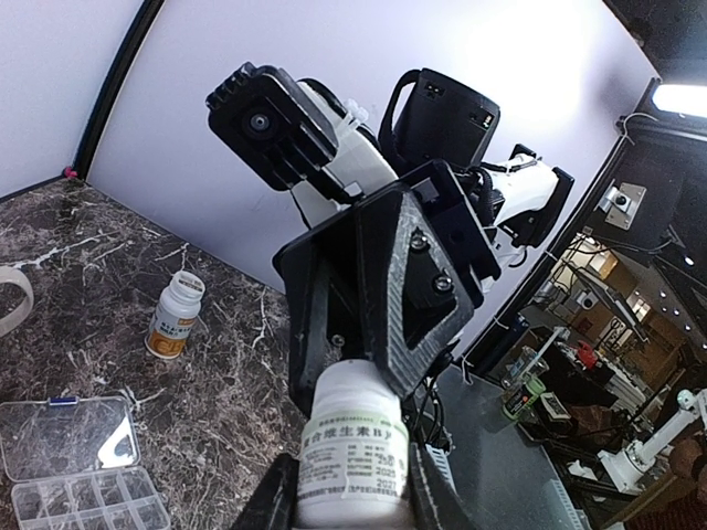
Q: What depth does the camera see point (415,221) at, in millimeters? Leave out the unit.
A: 141
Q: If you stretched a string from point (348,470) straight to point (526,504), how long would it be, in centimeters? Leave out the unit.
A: 69
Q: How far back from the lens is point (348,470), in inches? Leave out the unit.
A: 3
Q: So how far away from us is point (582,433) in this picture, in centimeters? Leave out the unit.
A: 264
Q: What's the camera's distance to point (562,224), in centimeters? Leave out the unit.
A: 77
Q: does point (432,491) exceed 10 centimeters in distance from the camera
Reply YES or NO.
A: NO.
